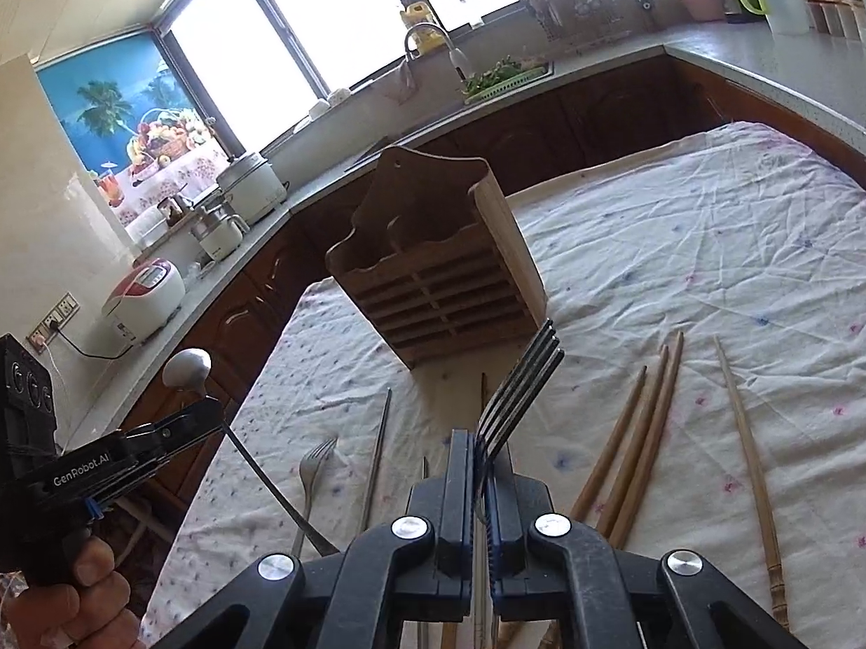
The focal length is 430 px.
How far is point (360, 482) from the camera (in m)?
0.328
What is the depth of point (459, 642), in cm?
19.6
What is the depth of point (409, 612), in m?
0.069
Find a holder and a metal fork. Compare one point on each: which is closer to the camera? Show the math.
Holder: at (439, 263), depth: about 32.9 cm
Metal fork: at (520, 382), depth: about 11.3 cm
Comparison: 11.3 < 32.9
Answer: metal fork
